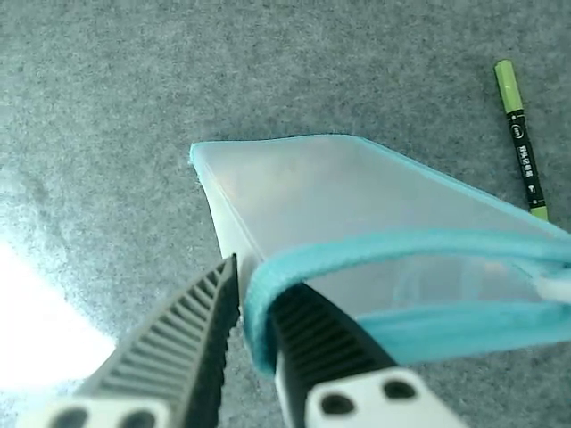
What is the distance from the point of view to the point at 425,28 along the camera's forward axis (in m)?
0.30

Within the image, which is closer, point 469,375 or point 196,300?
point 196,300

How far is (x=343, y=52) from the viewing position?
0.998ft

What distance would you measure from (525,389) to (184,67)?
1.110 feet

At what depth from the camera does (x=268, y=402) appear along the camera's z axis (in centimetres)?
28.3

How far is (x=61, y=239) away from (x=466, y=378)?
0.31 metres

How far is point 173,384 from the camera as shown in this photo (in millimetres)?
80

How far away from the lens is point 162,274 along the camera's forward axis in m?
0.29

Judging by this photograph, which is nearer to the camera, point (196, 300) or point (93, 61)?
point (196, 300)

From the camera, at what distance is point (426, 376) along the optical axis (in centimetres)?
28.2

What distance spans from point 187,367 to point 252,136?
9.25 inches

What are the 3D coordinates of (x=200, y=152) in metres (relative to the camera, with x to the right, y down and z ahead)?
(-0.061, -0.046, 0.289)

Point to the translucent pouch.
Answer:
(357, 197)

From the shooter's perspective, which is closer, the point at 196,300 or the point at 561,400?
the point at 196,300

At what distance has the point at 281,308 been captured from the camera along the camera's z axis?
0.352ft

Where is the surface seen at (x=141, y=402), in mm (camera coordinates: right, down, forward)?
(-26, 33, 72)

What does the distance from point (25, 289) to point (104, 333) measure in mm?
68

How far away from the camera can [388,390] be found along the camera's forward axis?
7.7 centimetres
